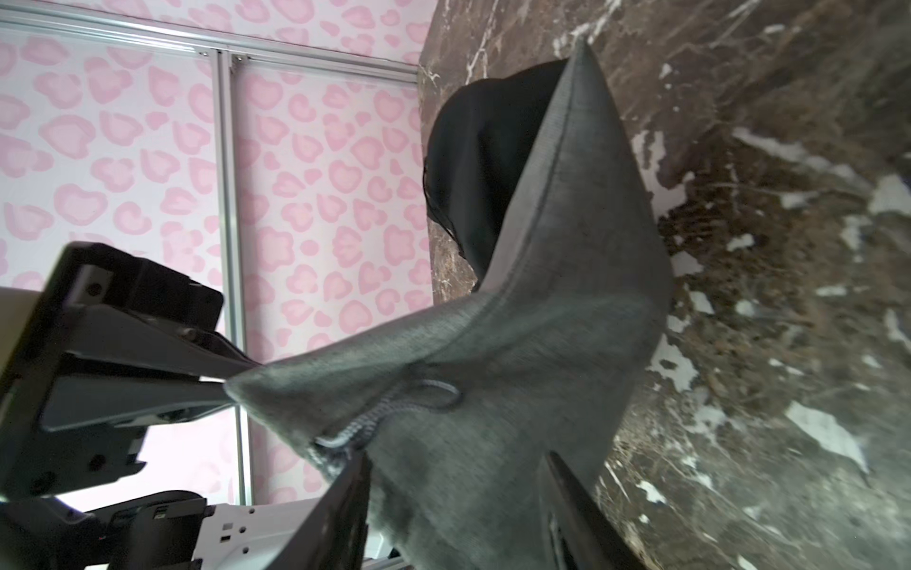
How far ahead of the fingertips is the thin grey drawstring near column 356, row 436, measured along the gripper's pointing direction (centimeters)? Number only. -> 2.1
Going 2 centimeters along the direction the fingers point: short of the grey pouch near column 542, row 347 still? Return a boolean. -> True
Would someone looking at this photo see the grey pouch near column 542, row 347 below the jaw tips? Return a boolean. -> False
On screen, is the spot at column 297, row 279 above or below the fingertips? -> Above
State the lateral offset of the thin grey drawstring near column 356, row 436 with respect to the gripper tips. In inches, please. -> left 1.5
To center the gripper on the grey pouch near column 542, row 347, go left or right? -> right
